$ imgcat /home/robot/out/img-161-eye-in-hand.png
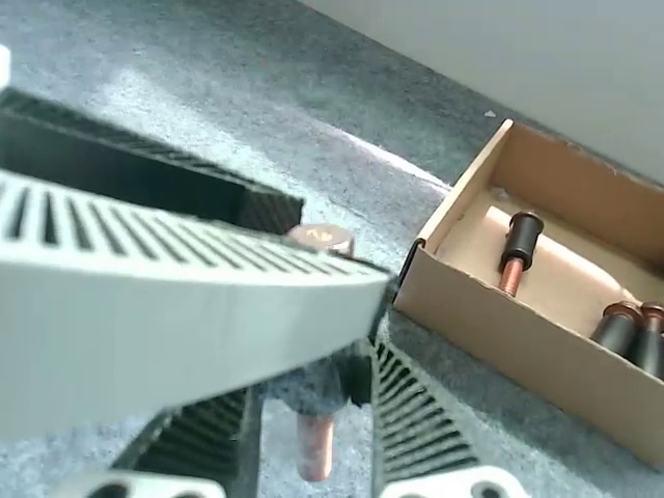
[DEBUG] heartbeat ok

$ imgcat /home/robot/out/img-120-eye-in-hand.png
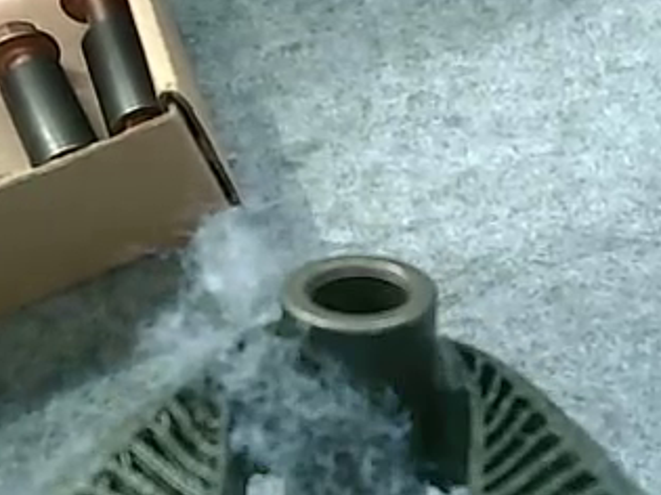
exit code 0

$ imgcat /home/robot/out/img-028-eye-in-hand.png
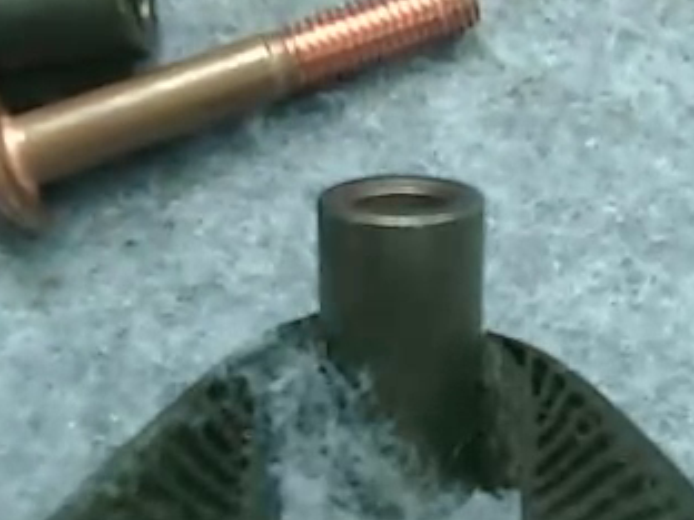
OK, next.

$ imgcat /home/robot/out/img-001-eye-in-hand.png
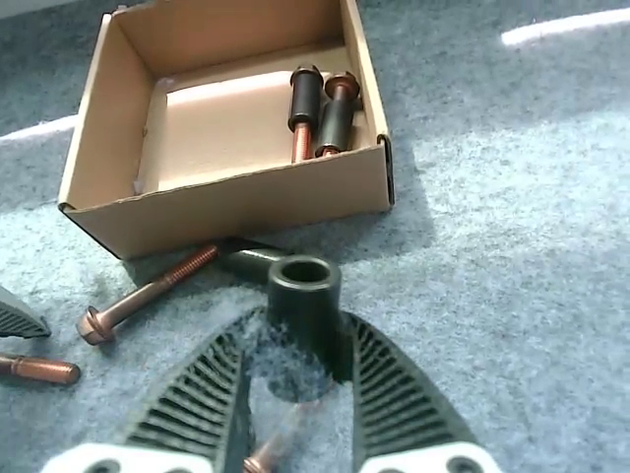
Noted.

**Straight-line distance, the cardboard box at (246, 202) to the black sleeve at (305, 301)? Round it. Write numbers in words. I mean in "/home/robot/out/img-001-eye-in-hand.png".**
twelve centimetres

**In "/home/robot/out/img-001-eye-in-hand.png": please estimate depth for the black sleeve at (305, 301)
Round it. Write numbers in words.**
ten centimetres

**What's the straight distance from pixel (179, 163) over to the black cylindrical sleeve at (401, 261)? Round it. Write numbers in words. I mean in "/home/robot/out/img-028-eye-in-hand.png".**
six centimetres

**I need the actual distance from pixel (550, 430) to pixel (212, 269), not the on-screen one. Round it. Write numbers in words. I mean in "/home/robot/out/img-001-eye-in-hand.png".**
seventeen centimetres

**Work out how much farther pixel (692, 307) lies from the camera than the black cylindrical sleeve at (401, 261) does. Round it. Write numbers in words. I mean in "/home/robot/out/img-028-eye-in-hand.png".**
four centimetres

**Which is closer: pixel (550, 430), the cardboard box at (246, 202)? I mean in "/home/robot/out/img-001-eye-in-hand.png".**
pixel (550, 430)

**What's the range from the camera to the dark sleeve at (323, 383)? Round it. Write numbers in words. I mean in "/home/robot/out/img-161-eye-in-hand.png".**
ten centimetres

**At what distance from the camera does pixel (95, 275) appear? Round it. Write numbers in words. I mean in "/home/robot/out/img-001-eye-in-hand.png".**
twenty-four centimetres

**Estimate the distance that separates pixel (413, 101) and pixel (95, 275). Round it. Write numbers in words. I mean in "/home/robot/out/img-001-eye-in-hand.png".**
twenty centimetres

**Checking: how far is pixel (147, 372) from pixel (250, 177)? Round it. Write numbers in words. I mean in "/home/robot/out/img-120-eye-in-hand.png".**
six centimetres

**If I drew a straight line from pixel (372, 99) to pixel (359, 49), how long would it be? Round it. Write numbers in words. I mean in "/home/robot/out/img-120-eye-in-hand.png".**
two centimetres

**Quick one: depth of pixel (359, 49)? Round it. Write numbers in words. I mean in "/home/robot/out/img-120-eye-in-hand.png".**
twenty-six centimetres

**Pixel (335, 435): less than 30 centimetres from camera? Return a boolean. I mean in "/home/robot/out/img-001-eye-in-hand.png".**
true

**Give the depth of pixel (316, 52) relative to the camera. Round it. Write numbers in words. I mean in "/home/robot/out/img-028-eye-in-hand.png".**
fourteen centimetres

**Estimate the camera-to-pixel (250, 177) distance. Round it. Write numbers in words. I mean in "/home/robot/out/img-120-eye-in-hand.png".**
twenty-five centimetres

